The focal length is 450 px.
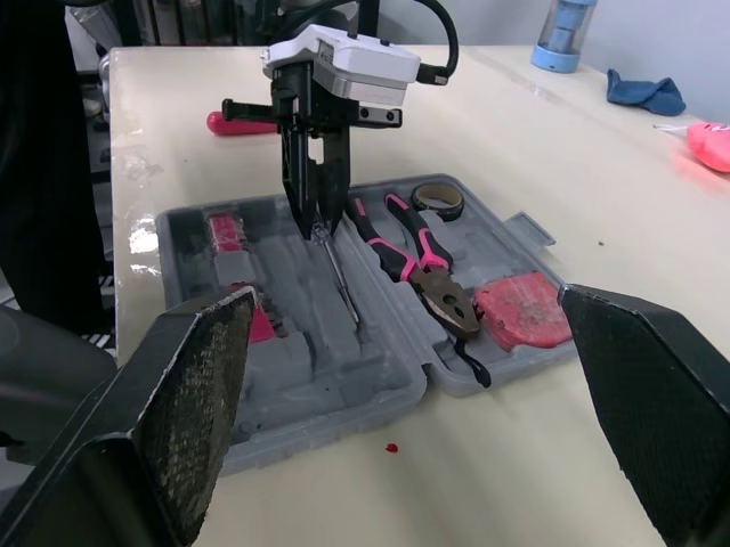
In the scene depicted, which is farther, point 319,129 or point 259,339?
point 319,129

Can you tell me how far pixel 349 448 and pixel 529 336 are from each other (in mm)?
121

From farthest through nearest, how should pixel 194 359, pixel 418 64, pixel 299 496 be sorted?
pixel 418 64, pixel 299 496, pixel 194 359

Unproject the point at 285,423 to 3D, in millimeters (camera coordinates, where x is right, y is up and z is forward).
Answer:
(-39, -75, 220)

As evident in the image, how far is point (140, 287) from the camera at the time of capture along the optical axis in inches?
11.13

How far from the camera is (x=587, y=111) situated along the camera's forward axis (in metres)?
0.646

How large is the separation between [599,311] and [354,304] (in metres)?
0.197

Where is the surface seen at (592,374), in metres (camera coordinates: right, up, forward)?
(0.046, -0.020, 0.088)

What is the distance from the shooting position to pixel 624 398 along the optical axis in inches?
3.00

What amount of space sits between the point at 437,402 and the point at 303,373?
0.073 meters

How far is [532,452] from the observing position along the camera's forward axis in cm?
22.5

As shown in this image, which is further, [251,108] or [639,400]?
[251,108]

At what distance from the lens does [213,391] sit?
0.076m

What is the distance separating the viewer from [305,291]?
0.289 metres

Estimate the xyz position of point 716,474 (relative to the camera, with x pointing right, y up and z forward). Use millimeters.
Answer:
(47, -27, 58)

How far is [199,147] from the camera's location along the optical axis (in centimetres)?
44.2

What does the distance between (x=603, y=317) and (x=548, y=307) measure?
20.7 centimetres

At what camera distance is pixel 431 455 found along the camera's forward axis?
218mm

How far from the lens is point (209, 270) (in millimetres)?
290

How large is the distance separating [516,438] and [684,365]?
0.186 meters

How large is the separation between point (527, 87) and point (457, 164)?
0.338 metres

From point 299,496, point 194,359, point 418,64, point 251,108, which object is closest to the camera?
point 194,359

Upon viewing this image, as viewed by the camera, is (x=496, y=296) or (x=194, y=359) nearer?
(x=194, y=359)
